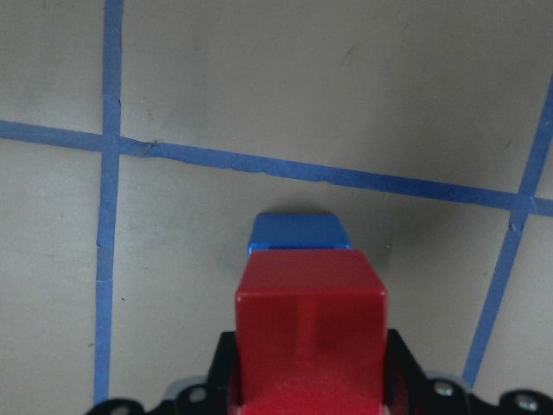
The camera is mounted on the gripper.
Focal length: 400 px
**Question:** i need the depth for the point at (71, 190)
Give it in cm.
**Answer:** About 23.1 cm

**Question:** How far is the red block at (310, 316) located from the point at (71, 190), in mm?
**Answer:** About 172 mm

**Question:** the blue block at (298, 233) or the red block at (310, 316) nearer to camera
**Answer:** The red block

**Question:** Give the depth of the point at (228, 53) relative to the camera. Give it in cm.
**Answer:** About 21.1 cm

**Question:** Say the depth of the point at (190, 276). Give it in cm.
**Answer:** About 24.4 cm

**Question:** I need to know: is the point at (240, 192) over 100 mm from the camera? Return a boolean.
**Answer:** True

